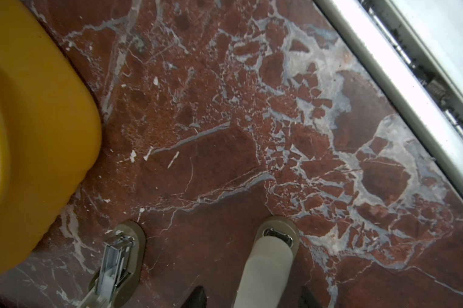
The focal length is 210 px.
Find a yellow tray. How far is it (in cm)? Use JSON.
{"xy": [34, 129], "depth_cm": 10.8}
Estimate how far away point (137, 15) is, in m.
0.132
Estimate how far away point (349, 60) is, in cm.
10.6
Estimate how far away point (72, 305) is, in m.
0.222
